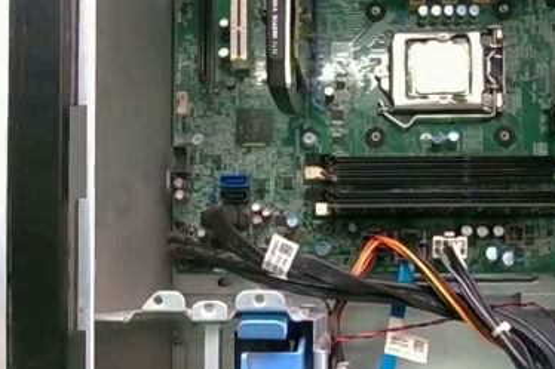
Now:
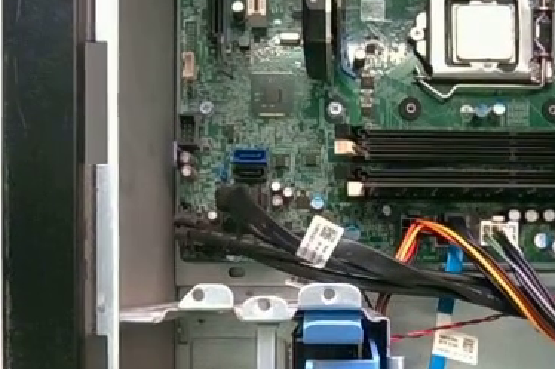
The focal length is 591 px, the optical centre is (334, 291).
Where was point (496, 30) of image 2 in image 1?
[452, 66]
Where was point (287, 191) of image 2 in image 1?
[265, 211]
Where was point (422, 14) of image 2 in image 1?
[385, 53]
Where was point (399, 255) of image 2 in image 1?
[356, 267]
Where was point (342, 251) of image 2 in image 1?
[298, 263]
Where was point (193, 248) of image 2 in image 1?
[185, 261]
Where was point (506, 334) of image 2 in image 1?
[466, 338]
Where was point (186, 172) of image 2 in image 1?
[179, 196]
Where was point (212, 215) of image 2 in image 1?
[201, 233]
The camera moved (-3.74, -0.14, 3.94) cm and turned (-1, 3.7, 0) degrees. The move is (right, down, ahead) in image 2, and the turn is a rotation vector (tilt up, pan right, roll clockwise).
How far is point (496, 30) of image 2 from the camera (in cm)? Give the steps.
Match in image 1: (452, 66)
Lens distortion: small
Corrected for the turn = (452, 66) rotated by (1, -3.7, 0) degrees = (413, 57)
Parallax in x = 413 - 496 = -83 px
Pixels from centre = 413 - 334 = 79 px
Depth = (focal length * move right - pixels from centre * move ahead) / parallax = (591 * (-3.74) - 79 * 3.94) / (-83) = (-2210.34 - 311.26) / (-83) = -2521.6 / (-83) = 30.4 cm
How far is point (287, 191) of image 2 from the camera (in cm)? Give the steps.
Match in image 1: (265, 211)
Lens distortion: small
Corrected for the turn = (265, 211) rotated by (1, -3.7, 0) degrees = (226, 200)
Parallax in x = 226 - 287 = -61 px
Pixels from centre = 226 - 334 = -108 px
Depth = (focal length * move right - pixels from centre * move ahead) / parallax = (591 * (-3.74) - (-108) * 3.94) / (-61) = (-2210.34 - (-425.52)) / (-61) = -1784.82 / (-61) = 29.3 cm
